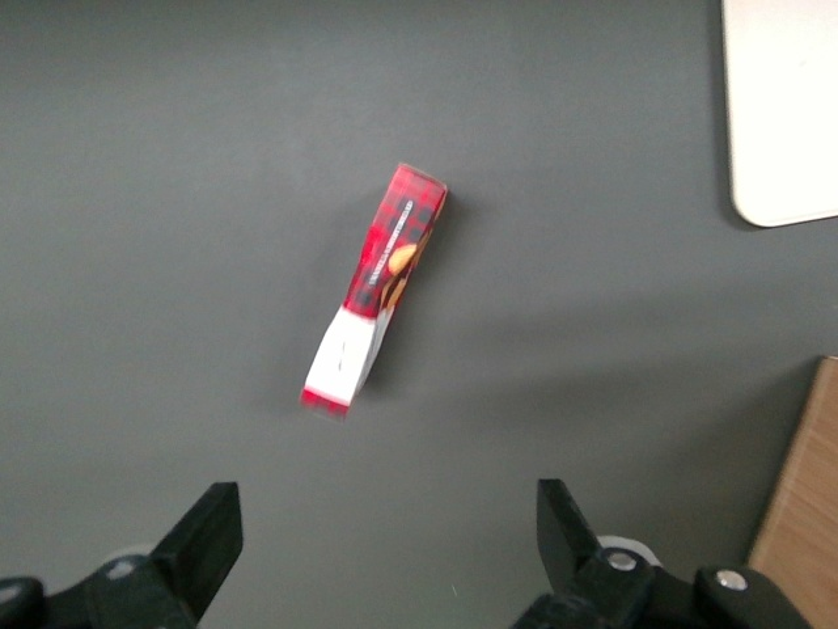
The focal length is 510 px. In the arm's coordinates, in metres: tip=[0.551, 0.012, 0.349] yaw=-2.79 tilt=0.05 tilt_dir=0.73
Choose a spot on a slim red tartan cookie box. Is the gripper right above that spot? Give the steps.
Slim red tartan cookie box: at (414, 197)
Where the gripper would land: (426, 309)
Gap right in the picture ≈ -0.004 m
Gap up in the picture ≈ 0.103 m
Picture right, in the arm's axes = (cos(yaw), sin(yaw)) = (cos(-2.79), sin(-2.79)) = (-0.939, -0.344)
Picture up, in the arm's axes = (-sin(yaw), cos(yaw)) = (0.344, -0.939)
Move = gap right × picture right + gap up × picture up = -0.004 × (-0.939, -0.344) + 0.103 × (0.344, -0.939) = (0.039, -0.095) m
Goal = tip + move = (0.551, 0.012) + (0.039, -0.095) = (0.590, -0.083) m
Distance to move = √(0.039² + (-0.095)²) = 0.103 m
Lined up (within 0.02 m)? 0.103 ≥ 0.02, so no
